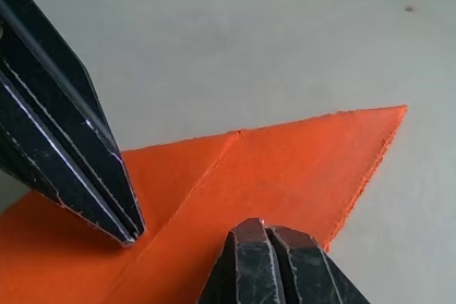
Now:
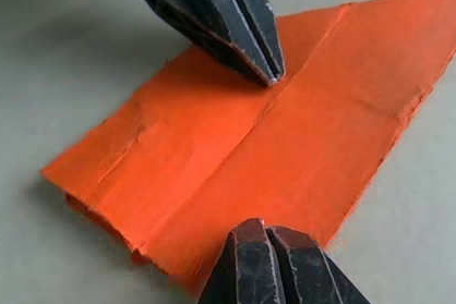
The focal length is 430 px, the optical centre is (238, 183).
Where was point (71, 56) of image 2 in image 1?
out of view
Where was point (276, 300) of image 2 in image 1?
on the gripper
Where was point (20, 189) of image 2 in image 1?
out of view
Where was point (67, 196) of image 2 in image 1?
out of view
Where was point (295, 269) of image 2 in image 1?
on the gripper
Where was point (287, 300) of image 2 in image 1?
on the gripper
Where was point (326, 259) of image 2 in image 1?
on the gripper
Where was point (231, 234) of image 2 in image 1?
on the gripper
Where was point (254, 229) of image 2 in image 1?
on the gripper
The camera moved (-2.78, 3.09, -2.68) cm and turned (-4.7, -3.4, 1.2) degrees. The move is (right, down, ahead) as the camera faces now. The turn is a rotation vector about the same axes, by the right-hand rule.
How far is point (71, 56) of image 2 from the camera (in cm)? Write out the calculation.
Match in image 1: out of view, so can't triangulate
Depth by eye ≈ 15.5 cm
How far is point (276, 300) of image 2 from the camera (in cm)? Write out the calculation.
Match in image 1: it moves with the camera, so can't triangulate
Depth by eye ≈ 6.7 cm
